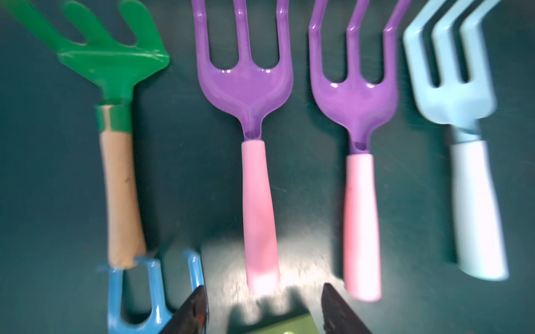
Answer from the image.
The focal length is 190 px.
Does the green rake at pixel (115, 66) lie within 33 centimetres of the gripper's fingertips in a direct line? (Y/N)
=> Y
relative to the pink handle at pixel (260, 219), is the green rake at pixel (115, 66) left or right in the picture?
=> Left
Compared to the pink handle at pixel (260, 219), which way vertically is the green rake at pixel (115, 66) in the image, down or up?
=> Up
